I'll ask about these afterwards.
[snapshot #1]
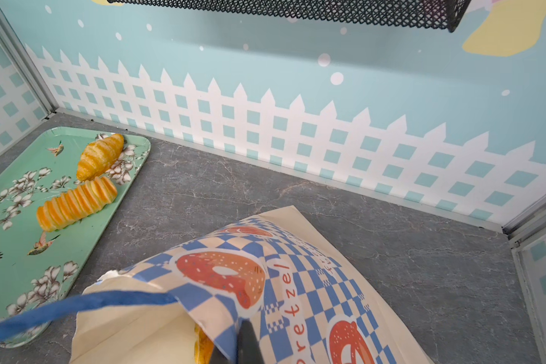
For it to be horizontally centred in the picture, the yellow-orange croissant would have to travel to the right.
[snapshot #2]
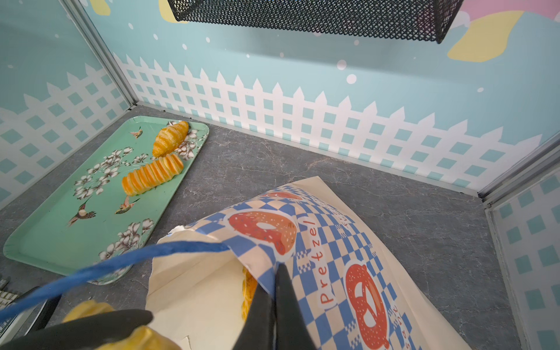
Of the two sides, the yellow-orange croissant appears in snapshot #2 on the left.
